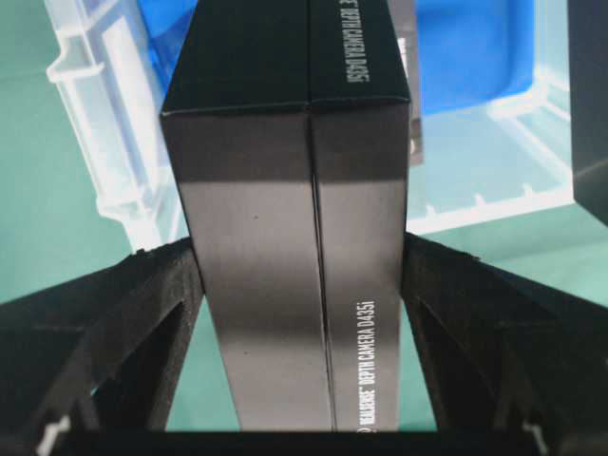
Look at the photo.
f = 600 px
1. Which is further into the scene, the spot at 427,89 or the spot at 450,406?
spot at 427,89
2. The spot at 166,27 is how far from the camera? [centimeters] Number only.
40.6
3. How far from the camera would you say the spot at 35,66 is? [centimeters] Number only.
44.4
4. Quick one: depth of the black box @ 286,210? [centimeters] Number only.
13.4
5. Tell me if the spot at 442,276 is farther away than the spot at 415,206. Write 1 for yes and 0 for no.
0
